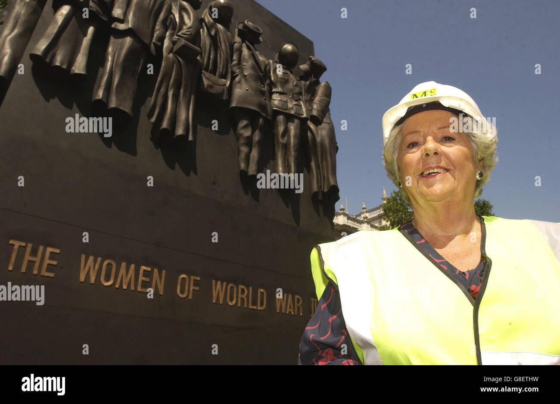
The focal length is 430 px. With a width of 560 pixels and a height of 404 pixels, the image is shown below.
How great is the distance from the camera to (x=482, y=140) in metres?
2.19

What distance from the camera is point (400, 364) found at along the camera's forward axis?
156 centimetres

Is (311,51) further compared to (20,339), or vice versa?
(311,51)

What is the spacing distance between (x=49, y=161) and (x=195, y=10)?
4.12 meters

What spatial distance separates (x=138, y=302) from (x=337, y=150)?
5.54 m

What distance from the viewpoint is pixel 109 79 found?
227 inches

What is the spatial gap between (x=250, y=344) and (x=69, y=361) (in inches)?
99.8

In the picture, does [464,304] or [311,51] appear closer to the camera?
[464,304]

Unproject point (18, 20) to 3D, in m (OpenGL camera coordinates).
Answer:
(-3.20, 2.21, -5.29)

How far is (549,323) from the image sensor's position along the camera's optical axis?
154 centimetres

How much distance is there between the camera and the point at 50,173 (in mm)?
4969

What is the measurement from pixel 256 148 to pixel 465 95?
5684mm

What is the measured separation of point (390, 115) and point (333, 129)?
714 cm

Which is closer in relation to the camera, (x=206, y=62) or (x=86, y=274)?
(x=86, y=274)

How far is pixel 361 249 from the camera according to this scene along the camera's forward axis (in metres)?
2.02

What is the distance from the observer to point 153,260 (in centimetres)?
559

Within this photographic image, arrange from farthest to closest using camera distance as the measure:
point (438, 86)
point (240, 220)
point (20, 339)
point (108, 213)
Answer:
point (240, 220), point (108, 213), point (20, 339), point (438, 86)

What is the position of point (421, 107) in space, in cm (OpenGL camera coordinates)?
(70, 47, -215)

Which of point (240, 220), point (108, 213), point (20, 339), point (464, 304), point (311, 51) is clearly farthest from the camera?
point (311, 51)

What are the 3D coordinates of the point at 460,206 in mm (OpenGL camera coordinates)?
(869, -21, -2088)

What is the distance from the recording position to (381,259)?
193cm

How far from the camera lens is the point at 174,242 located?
5.89 m

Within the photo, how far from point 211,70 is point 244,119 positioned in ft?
3.18
